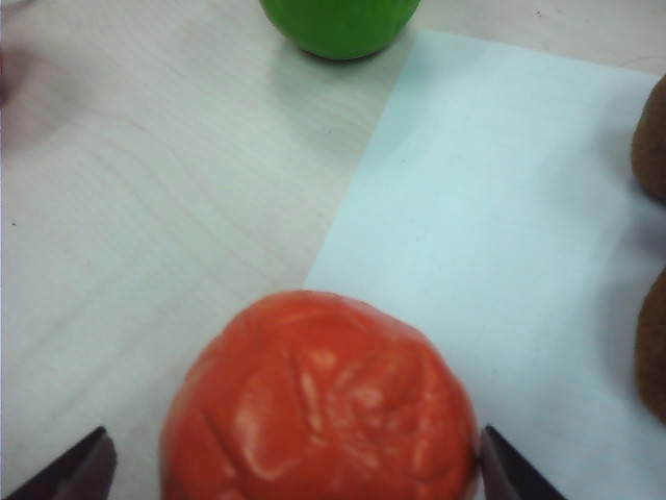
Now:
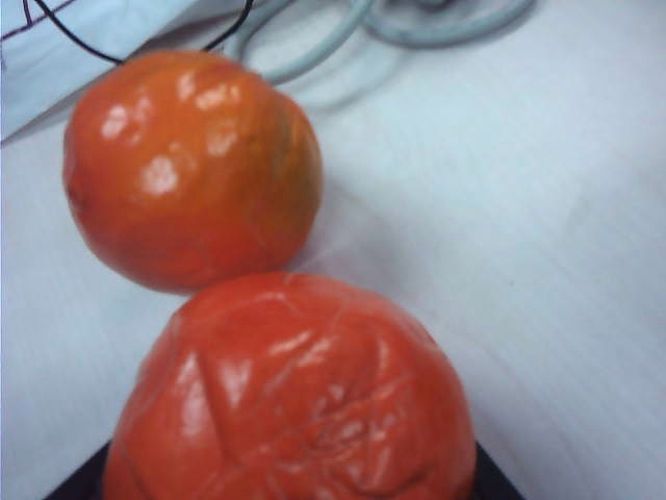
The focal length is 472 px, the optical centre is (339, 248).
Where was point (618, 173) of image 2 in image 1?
[212, 13]
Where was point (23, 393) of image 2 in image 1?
out of view
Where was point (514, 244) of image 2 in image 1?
[150, 63]
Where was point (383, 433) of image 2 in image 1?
moved
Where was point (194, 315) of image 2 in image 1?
on the gripper
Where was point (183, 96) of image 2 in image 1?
out of view
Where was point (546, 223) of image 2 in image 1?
[170, 48]
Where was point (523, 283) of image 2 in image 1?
[155, 83]
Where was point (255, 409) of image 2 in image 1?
moved
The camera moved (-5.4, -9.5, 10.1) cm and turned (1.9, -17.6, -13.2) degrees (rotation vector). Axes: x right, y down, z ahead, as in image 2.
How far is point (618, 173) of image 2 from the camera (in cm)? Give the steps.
Same point in image 1: (212, 13)
Lens distortion: small
Corrected for the turn = (212, 13) rotated by (-1.9, 17.6, 13.2) degrees = (412, 30)
Parallax in x = 412 − 618 = -206 px
Pixels from centre = 412 − 339 = 73 px
Depth = (focal length × move right − pixels from centre × move ahead) ÷ parallax = (472 × (-5.4) − 73 × 10.1) ÷ (-206) = (-2548.8 − 737.3) ÷ (-206) = -3286.1 ÷ (-206) = 16.0 cm
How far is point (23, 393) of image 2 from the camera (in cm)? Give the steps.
Same point in image 1: out of view, so can't triangulate
Depth by eye ≈ 17.2 cm
